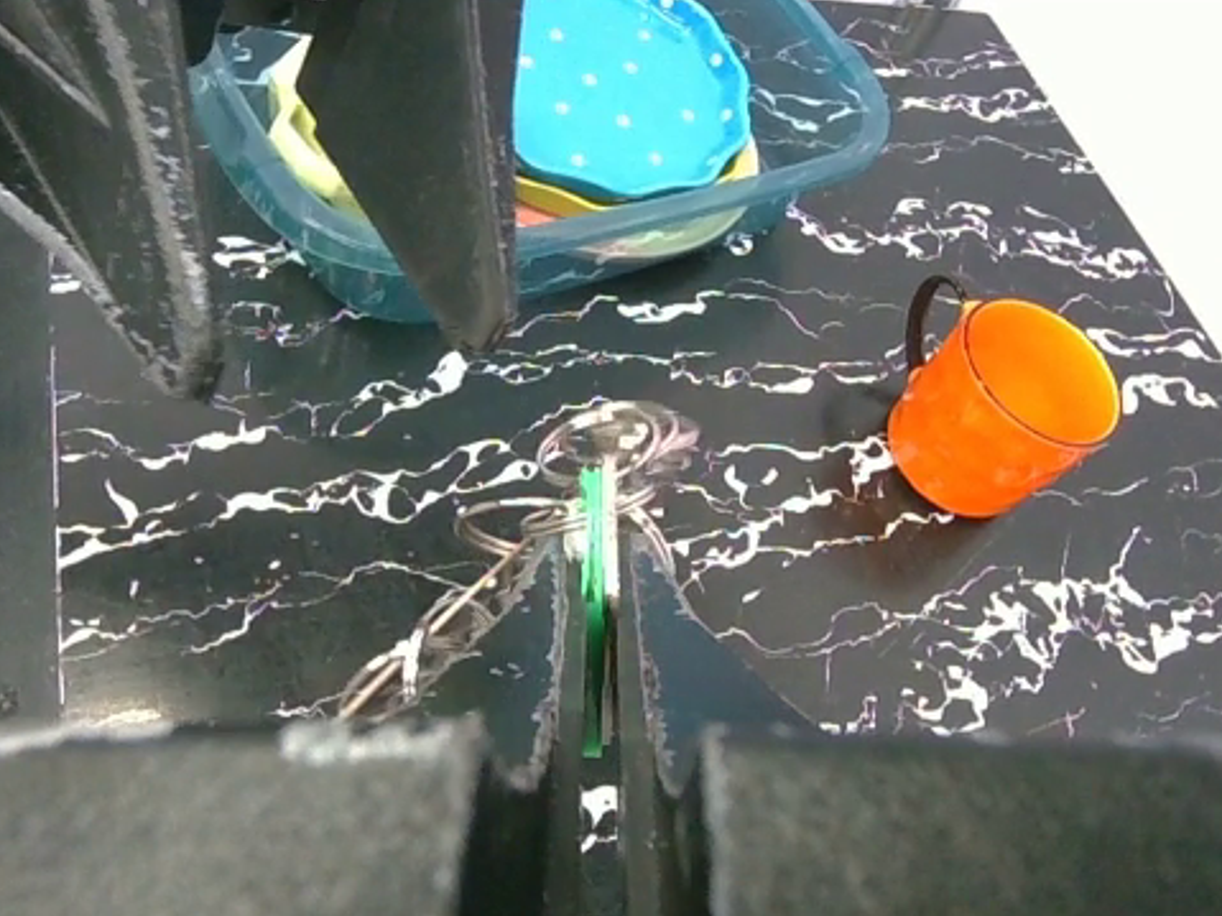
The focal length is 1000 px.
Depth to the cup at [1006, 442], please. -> roughly 47.3 cm
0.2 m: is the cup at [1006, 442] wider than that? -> nope
